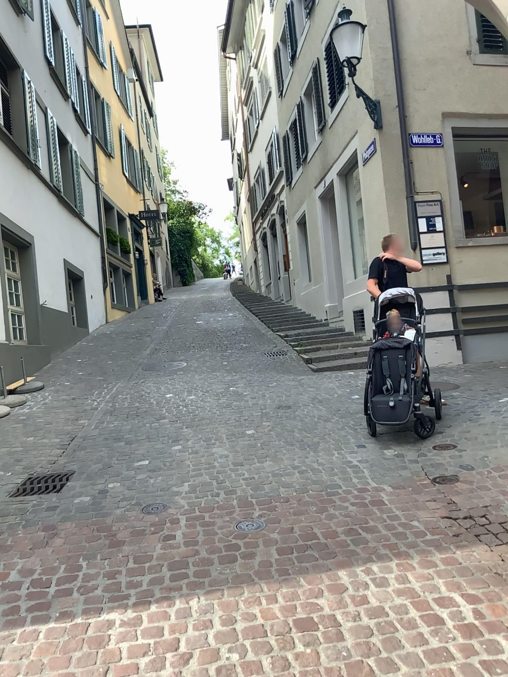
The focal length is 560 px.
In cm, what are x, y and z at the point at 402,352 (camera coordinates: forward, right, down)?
(492, 130, 18)

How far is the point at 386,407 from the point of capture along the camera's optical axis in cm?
472

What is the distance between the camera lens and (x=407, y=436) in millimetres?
4691

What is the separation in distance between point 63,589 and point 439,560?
1.84m

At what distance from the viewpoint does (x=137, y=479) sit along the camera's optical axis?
13.8ft

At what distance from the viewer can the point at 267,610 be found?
2451mm

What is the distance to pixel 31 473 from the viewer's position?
15.0 feet

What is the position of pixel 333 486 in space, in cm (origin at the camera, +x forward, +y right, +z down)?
(384, 55, 106)

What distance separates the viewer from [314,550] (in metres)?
2.96

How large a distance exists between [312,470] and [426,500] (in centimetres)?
87

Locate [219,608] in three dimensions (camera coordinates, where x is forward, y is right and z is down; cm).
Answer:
(249, -15, 123)

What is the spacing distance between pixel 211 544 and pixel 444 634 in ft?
4.30

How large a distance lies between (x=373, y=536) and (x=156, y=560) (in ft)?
3.85

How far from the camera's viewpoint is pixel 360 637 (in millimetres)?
2234

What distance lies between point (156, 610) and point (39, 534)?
3.80 ft

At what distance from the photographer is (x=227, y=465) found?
432 cm

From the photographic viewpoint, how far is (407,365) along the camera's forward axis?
495cm
